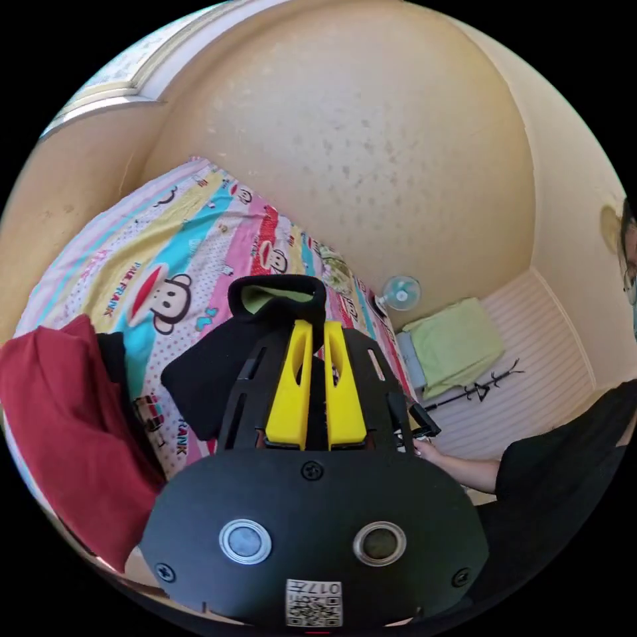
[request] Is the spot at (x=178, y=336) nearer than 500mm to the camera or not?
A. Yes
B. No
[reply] A
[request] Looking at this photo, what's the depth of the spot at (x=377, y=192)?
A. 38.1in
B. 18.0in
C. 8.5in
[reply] A
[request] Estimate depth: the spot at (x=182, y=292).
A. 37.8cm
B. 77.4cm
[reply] A
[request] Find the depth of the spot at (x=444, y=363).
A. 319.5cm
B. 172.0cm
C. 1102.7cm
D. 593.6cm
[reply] B
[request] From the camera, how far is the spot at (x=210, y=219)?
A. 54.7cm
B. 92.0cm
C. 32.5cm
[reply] A
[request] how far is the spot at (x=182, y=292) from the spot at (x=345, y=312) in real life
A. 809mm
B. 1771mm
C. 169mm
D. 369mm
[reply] A
